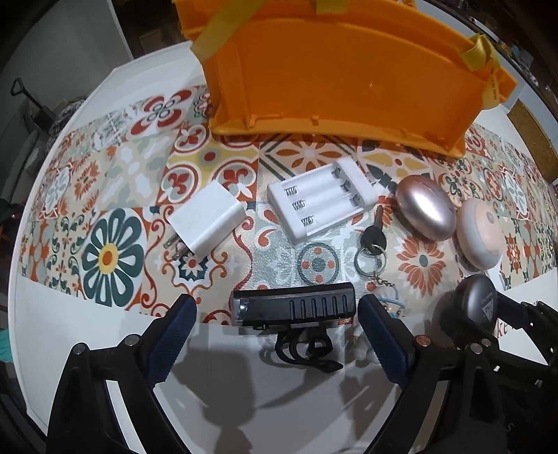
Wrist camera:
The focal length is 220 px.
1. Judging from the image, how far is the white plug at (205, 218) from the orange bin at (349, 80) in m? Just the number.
0.152
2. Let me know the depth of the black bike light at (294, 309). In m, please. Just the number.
0.112
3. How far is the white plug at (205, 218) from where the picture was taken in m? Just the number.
0.138
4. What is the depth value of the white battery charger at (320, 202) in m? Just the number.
0.158
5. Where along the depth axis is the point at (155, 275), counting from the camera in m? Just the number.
0.149
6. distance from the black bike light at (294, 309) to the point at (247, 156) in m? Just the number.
0.138
